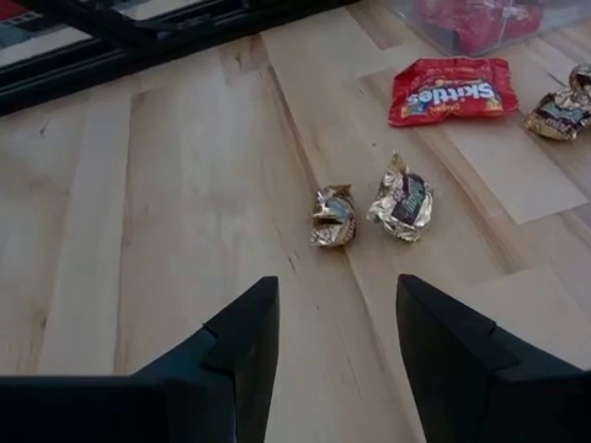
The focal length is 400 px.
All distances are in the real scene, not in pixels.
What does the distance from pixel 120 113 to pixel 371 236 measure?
10.71 inches

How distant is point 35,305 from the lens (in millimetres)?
248

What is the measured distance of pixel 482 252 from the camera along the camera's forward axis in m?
0.212

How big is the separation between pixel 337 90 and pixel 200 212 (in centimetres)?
15.1

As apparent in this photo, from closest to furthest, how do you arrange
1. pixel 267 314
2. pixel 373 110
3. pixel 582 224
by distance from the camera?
pixel 267 314
pixel 582 224
pixel 373 110

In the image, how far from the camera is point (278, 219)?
253 millimetres

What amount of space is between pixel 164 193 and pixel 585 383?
279 mm

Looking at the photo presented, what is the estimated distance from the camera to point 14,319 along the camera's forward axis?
0.800 feet

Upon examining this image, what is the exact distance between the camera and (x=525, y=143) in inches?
9.91

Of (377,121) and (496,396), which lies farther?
(377,121)

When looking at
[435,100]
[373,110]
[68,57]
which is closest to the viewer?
[435,100]

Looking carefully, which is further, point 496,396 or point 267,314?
point 267,314

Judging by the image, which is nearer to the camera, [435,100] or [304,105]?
[435,100]

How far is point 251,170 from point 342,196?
83 millimetres

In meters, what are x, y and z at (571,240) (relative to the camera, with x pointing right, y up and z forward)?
(0.142, -0.010, 0.206)

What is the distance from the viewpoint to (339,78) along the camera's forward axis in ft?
1.101

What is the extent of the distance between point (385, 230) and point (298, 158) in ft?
0.289

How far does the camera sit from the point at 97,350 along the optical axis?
22.0cm

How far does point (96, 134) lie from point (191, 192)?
0.139 m

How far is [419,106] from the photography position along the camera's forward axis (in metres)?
0.282

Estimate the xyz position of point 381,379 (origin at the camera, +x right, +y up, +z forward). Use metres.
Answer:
(0.039, -0.072, 0.182)

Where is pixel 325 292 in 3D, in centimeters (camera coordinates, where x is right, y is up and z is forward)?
(1.6, -3.8, 21.5)

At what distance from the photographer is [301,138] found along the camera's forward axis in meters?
0.297
